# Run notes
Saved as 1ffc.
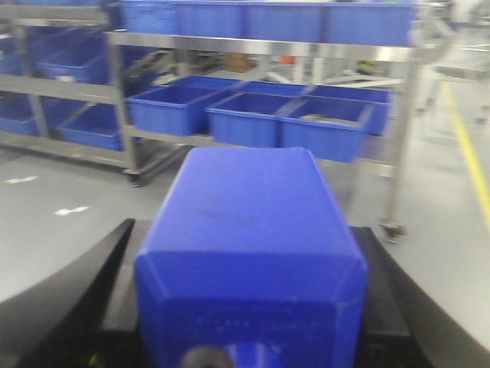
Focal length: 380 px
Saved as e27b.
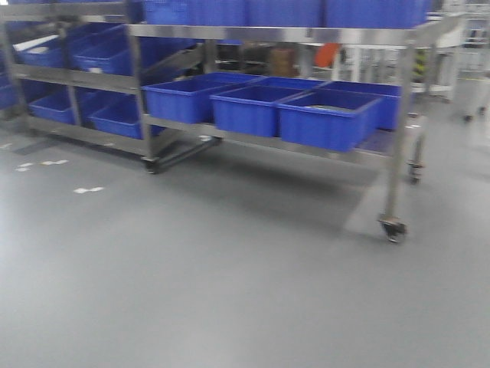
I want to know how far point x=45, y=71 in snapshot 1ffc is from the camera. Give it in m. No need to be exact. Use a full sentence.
The distance from the camera to point x=45, y=71 in snapshot 1ffc comes out to 2.3 meters.
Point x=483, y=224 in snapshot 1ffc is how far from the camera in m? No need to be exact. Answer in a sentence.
Seen from the camera, point x=483, y=224 in snapshot 1ffc lies at a depth of 1.9 meters.
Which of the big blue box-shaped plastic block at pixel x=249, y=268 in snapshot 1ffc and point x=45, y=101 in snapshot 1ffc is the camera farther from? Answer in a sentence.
Between point x=45, y=101 in snapshot 1ffc and the big blue box-shaped plastic block at pixel x=249, y=268 in snapshot 1ffc, the one that lies farther from the camera is point x=45, y=101 in snapshot 1ffc.
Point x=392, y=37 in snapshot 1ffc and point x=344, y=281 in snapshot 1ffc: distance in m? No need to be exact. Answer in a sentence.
The Euclidean distance from point x=392, y=37 in snapshot 1ffc to point x=344, y=281 in snapshot 1ffc measures 1.5 meters.
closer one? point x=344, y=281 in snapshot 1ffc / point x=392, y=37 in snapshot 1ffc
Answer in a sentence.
Depth-wise, of point x=344, y=281 in snapshot 1ffc and point x=392, y=37 in snapshot 1ffc, the nearer is point x=344, y=281 in snapshot 1ffc.
